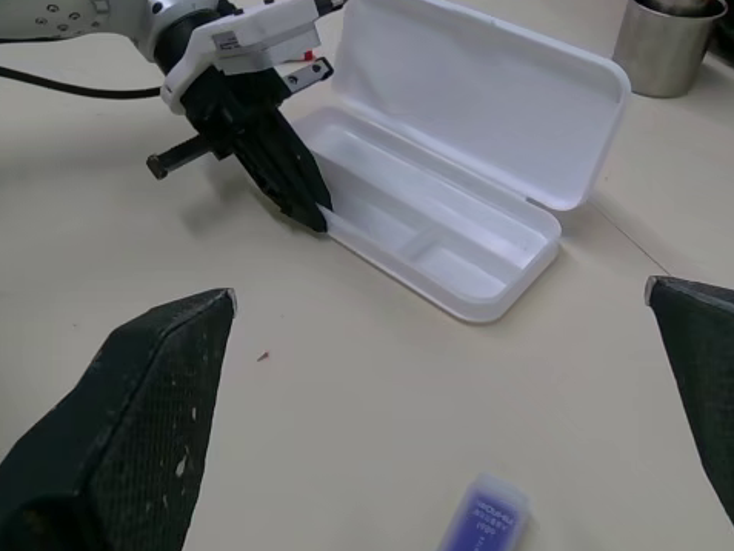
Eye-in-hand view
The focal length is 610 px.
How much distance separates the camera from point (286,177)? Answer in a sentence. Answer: Point (286,177) sits 34.4 cm from the camera.
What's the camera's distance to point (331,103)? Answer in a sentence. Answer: The z-distance from the camera to point (331,103) is 44.8 cm.
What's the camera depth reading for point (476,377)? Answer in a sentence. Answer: The estimated depth of point (476,377) from the camera is 29.1 cm.
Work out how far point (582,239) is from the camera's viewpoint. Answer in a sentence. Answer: Point (582,239) has a depth from the camera of 35.7 cm.
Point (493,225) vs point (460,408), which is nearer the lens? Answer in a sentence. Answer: Comparing point (493,225) with point (460,408), the nearer to the camera is point (460,408).
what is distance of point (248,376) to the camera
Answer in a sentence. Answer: The depth of point (248,376) is 28.9 cm.
